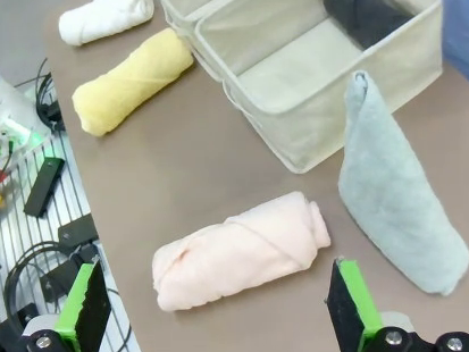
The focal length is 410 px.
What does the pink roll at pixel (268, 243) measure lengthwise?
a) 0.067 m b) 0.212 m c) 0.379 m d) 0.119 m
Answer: b)
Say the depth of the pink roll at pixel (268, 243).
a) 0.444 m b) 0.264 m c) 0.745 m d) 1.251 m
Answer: a)
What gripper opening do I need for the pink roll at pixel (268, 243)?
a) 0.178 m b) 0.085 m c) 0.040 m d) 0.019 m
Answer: b)
